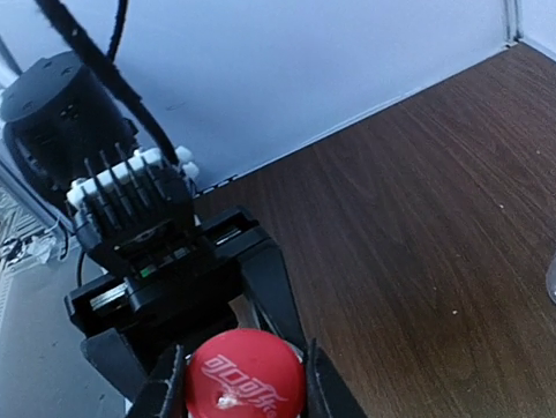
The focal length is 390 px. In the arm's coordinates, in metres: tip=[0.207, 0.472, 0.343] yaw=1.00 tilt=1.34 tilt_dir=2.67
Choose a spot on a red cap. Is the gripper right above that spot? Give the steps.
Red cap: at (246, 381)
Going straight down, the gripper lands at: (243, 369)
Error right in the image ~ 0.007 m
Error up in the image ~ -0.009 m
Image right, in the arm's axes = (cos(yaw), sin(yaw)) = (cos(1.00), sin(1.00)) = (0.540, 0.841)
Image up, in the arm's axes = (-sin(yaw), cos(yaw)) = (-0.841, 0.540)
Move = error right * image right + error up * image up = 0.007 * (0.540, 0.841) + (-0.009) * (-0.841, 0.540) = (0.011, 0.001) m
New position = tip + move = (0.207, 0.472) + (0.011, 0.001) = (0.218, 0.473) m
Length of the move = sqrt(0.011**2 + 0.001**2) = 0.011 m
Lined up (within 0.02 m)? 0.011 < 0.02, so yes
